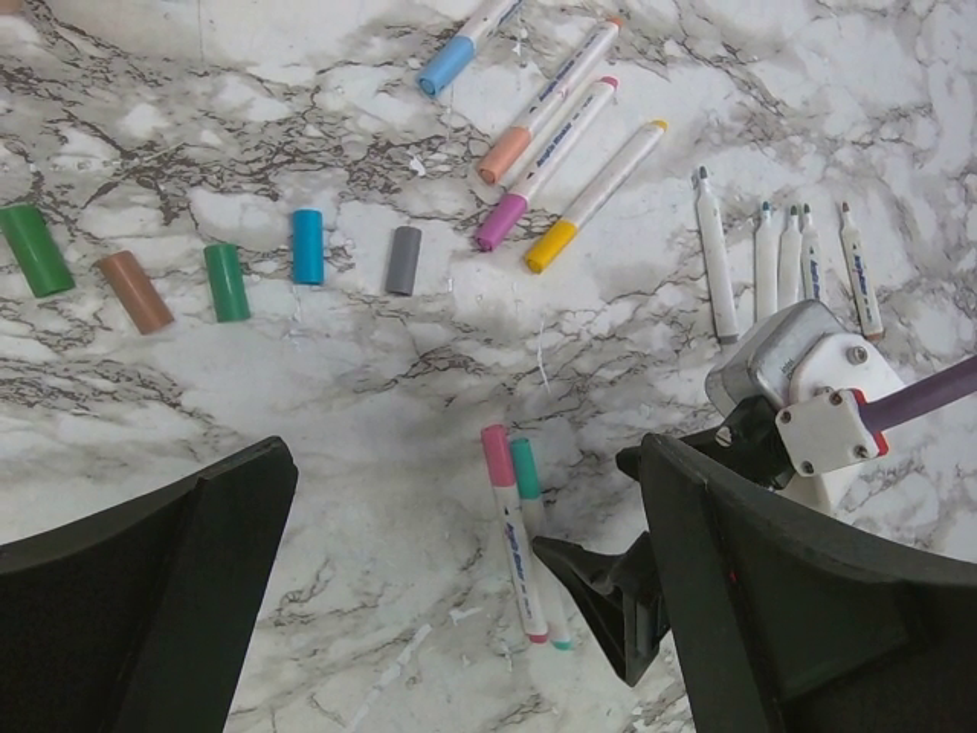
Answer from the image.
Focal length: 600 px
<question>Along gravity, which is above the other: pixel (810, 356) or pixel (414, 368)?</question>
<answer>pixel (810, 356)</answer>
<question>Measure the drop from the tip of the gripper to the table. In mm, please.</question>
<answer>135</answer>
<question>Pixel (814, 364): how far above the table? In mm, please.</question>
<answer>164</answer>
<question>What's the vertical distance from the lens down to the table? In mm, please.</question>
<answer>267</answer>
